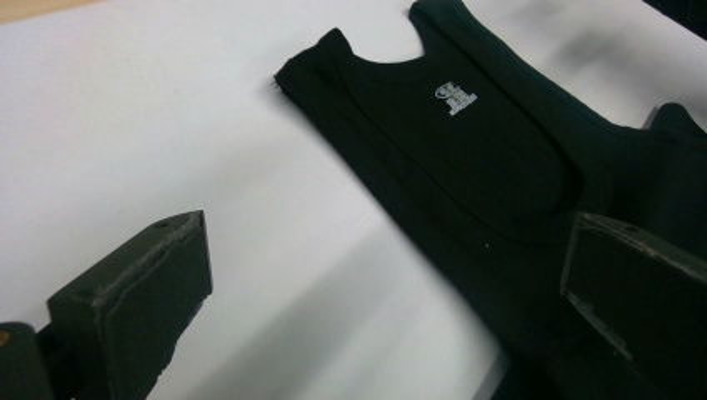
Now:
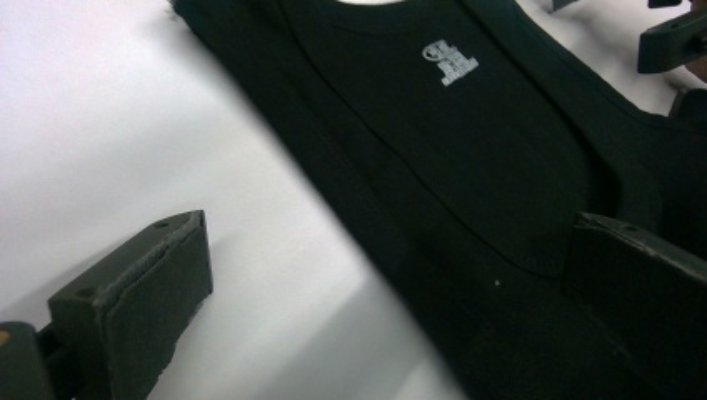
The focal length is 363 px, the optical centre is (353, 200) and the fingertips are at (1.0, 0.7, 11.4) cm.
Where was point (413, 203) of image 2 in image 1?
[429, 195]
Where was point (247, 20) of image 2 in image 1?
[318, 83]
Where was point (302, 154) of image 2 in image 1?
[357, 167]
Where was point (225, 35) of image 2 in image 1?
[306, 95]
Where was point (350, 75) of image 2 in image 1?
[385, 113]
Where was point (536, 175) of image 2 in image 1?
[520, 176]
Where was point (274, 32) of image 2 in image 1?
[334, 89]
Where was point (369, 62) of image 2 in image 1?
[397, 103]
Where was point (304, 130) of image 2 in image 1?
[357, 152]
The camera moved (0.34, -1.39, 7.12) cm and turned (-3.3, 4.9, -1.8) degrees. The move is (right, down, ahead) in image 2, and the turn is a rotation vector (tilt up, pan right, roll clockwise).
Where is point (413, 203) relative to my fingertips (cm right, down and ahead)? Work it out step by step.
In image 1: (429, 195)
Lens distortion: small
With the camera's turn undone = (429, 195) rotated by (3.3, -4.9, 1.8) degrees = (398, 176)
Shift in y = 176 − 203 = -27 px
Pixels from centre = 176 − 200 = -24 px
Depth = (focal length × move down − pixels from centre × move ahead) / shift = (363 × (-1.39) − (-24) × 7.12) / (-27) = (-504.57 − (-170.88)) / (-27) = -333.69 / (-27) = 12.4 cm
Right of the camera = (x − centre x) × depth / focal length = (413 − 353) × 12.4 / 363 = 2.0 cm
Down from the camera = (y − centre y) × depth / focal length = (203 − 200) × 12.4 / 363 = 0.1 cm
From the fingertips = (right, down, depth) − fingertips = (2.0, 0.1, 12.4) − (1.0, 0.7, 11.4) = (1.0, -0.6, 1.0) cm
Between the fingers? maybe
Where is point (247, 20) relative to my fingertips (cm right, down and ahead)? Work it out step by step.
In image 1: (318, 83)
Lens distortion: small
With the camera's turn undone = (318, 83) rotated by (3.3, -4.9, 1.8) degrees = (289, 56)
Shift in x = 289 − 247 = 42 px
Pixels from centre = 289 − 353 = -64 px
Depth = (focal length × move right − pixels from centre × move ahead) / shift = (363 × 0.34 − (-64) × 7.12) / 42 = (123.42 − (-455.68)) / 42 = 579.1 / 42 = 13.8 cm
Right of the camera = (x − centre x) × depth / focal length = (247 − 353) × 13.8 / 363 = -4.0 cm
Down from the camera = (y − centre y) × depth / focal length = (20 − 200) × 13.8 / 363 = -6.8 cm
From the fingertips = (right, down, depth) − fingertips = (-4.0, -6.8, 13.8) − (1.0, 0.7, 11.4) = (-5.0, -7.5, 2.4) cm
Between the fingers? no
